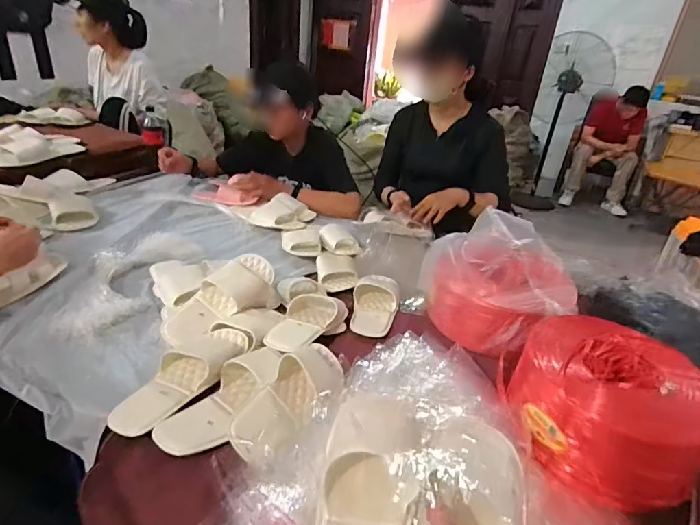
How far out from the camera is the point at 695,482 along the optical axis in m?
0.584

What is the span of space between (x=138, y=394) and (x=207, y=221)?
2.347 feet

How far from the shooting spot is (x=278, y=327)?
79.6 centimetres

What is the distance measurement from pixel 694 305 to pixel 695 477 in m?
0.394

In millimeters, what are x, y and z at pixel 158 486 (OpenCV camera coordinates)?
(-262, 307, 580)

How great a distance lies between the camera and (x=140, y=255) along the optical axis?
1.032 metres

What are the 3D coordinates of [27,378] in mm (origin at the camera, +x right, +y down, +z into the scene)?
(-560, 202, 736)

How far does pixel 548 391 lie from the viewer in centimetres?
61.1

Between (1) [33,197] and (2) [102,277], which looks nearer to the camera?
(2) [102,277]

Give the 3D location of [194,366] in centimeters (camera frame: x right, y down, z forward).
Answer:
(-26.3, 17.5, 71.6)

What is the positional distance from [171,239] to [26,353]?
0.465 meters

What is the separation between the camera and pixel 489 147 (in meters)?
1.413

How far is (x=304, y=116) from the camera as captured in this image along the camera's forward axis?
1632 millimetres

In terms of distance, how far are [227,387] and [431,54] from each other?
1.170m

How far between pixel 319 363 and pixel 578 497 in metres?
0.408

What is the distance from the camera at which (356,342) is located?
85.2 cm

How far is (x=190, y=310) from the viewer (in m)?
0.835

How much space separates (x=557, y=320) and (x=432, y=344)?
0.796ft

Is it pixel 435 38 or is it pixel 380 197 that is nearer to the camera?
pixel 435 38

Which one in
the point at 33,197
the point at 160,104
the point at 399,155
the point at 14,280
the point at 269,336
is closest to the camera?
the point at 269,336

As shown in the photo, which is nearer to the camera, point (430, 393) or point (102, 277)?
point (430, 393)

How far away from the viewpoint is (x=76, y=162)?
144.4 cm

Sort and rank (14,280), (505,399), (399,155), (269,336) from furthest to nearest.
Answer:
(399,155) > (14,280) > (269,336) > (505,399)
